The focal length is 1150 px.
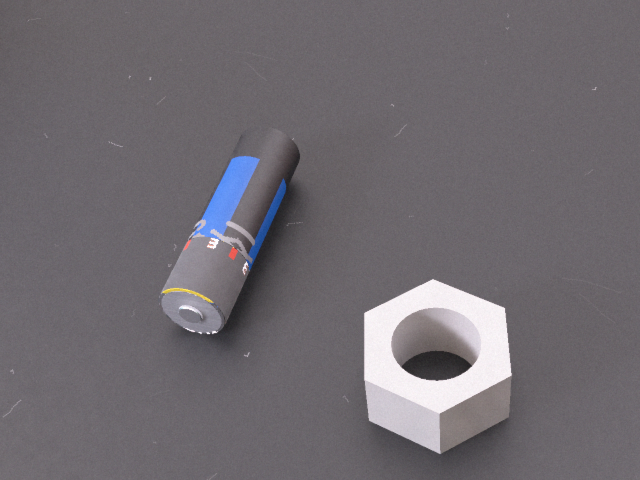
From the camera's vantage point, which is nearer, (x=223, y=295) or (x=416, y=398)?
(x=416, y=398)

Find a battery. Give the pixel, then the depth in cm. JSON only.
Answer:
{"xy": [230, 231], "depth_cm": 34.3}

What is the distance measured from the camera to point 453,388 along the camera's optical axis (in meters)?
0.299

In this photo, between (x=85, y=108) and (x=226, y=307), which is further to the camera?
(x=85, y=108)

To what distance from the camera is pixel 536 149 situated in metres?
0.382

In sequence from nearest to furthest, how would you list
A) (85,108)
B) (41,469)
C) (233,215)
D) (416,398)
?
(416,398), (41,469), (233,215), (85,108)

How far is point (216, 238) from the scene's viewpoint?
341 millimetres

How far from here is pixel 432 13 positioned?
17.10 inches

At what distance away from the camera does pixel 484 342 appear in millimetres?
308

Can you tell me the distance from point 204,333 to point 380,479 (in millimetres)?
72

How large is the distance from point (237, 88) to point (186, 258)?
0.099 metres

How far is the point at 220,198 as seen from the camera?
0.352 meters

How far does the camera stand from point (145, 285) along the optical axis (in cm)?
35.9

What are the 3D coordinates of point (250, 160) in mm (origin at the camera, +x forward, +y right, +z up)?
(361, -22, 25)

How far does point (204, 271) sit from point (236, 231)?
0.018 m

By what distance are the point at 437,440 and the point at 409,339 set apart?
0.032 metres

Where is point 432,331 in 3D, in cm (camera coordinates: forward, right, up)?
(32.5, 3.2, -2.6)

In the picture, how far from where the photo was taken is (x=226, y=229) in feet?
1.127
